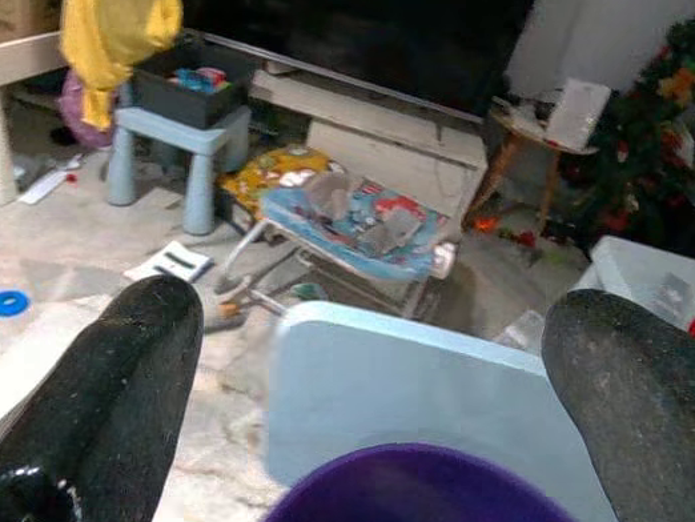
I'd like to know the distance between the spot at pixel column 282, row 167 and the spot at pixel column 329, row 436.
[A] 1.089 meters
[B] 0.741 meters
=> A
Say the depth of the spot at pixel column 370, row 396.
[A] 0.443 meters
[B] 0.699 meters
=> A
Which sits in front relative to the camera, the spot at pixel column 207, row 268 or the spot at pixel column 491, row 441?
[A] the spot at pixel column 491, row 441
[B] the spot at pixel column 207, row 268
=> A
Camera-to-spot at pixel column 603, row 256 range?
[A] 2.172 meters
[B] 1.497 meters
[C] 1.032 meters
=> C
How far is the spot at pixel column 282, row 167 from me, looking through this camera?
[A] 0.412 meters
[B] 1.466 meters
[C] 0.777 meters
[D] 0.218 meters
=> B
